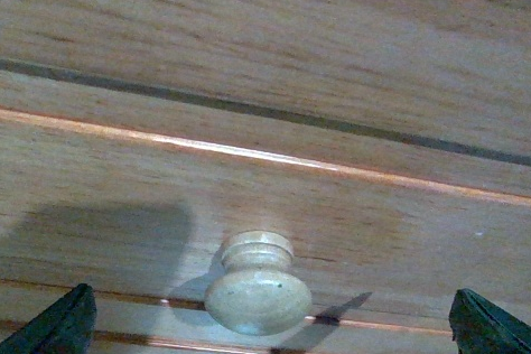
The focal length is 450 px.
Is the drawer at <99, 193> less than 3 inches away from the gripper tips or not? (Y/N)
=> Y
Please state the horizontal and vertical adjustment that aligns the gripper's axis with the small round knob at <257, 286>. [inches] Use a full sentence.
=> To point right at the small round knob at <257, 286>, I need to shift 0.1 inches to the left and 0.4 inches up.
